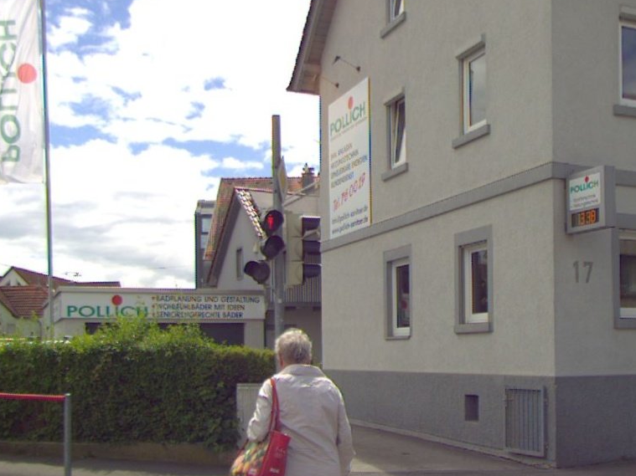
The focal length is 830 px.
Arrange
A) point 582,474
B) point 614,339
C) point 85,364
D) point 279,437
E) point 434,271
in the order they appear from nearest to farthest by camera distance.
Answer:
point 279,437, point 582,474, point 85,364, point 614,339, point 434,271

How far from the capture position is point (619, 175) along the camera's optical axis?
487 inches

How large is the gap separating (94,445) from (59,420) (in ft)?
5.52

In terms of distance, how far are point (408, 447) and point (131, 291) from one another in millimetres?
12054

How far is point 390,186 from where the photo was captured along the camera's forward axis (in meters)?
16.5

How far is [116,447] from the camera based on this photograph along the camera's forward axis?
36.3 feet

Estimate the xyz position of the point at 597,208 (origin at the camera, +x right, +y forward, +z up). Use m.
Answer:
(3.80, 11.14, 0.38)

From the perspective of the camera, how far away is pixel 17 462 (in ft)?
34.6

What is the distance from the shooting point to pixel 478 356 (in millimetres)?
13247

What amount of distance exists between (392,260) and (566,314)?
17.8 feet

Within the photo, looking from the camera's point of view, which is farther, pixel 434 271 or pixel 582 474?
pixel 434 271

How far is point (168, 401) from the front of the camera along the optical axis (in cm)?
1107

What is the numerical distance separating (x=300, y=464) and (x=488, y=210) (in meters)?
9.73

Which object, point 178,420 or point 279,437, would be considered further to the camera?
point 178,420

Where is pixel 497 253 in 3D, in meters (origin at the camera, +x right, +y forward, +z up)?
(2.83, 12.92, -0.22)

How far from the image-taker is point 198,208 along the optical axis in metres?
54.2

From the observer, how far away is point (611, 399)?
1181 centimetres

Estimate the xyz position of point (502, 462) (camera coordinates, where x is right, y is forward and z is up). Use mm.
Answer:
(2693, 11618, -3139)

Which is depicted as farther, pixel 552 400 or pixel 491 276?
pixel 491 276

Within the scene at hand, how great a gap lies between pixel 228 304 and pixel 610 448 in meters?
14.0

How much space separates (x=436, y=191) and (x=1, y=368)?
7661 mm

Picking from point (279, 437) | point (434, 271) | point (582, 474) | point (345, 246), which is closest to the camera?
point (279, 437)

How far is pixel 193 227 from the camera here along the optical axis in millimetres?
54034
